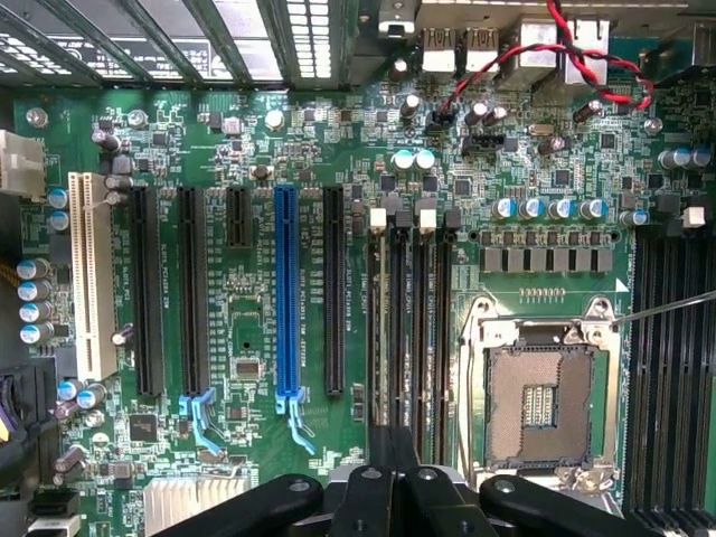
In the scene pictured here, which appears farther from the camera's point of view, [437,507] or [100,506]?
[100,506]

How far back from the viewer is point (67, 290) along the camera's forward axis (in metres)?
0.194

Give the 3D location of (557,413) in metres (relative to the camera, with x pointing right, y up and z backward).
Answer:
(0.096, -0.067, -0.208)

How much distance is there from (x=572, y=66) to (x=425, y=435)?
0.169m

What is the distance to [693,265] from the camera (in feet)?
0.669

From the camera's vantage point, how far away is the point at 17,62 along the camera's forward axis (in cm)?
16.4

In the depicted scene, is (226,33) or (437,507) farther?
(226,33)

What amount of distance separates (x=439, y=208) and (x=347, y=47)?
7.9 centimetres

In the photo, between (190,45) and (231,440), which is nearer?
(190,45)

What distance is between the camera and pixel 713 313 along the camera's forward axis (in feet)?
0.682

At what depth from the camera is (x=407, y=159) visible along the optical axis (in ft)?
0.622

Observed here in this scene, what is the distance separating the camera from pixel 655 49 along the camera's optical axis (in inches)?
7.51

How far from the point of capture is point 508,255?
19.8 cm

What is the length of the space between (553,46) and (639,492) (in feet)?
0.684

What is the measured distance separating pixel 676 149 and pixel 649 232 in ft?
0.141

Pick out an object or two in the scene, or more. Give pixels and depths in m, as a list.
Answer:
- ram (397, 337): 0.202 m
- open processor socket (545, 392): 0.208 m

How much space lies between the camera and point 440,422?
0.676 feet

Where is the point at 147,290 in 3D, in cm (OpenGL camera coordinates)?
(-9.2, -0.7, -19.1)
